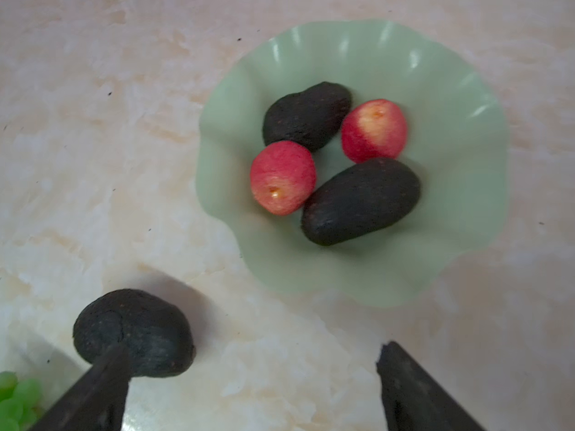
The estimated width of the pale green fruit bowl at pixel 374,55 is 8 inches.
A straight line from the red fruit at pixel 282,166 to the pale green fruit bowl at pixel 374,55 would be 5 inches long.
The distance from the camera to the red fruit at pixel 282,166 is 9 inches.
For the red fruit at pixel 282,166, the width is 2 inches.
